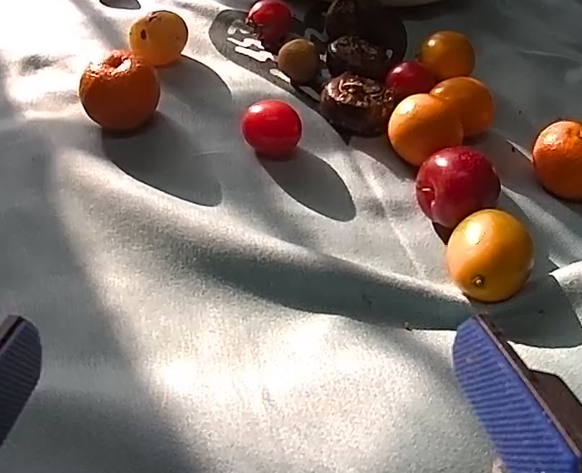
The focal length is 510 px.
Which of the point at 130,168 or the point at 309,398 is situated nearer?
the point at 309,398

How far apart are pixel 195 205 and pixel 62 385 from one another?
10.6cm

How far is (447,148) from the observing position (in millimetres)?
248

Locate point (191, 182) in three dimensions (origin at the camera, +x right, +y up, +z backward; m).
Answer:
(-0.049, 0.027, -0.249)

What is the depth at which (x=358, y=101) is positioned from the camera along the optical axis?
26.9 cm

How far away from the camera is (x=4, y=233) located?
21.9 centimetres

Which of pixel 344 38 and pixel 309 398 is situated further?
pixel 344 38

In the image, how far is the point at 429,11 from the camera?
38.1cm

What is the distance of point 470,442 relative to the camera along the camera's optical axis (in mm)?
155

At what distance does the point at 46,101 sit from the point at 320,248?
0.644ft

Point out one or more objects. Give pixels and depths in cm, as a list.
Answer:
- pale blue tablecloth (14, 245): 21.5 cm
- red apple (458, 185): 21.8 cm
- yellow-orange fruit (487, 254): 19.0 cm
- yellow fruit (157, 36): 30.1 cm
- mandarin (568, 160): 24.0 cm

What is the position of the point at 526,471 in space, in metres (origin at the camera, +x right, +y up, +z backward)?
(0.043, -0.044, -0.079)

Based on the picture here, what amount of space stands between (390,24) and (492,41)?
0.098m

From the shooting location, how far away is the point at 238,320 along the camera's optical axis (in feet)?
0.653

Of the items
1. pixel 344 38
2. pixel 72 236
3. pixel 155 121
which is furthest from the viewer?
pixel 344 38

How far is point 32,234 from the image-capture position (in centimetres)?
22.0

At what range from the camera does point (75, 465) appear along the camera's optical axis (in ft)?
0.486

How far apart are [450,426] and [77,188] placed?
0.657 feet
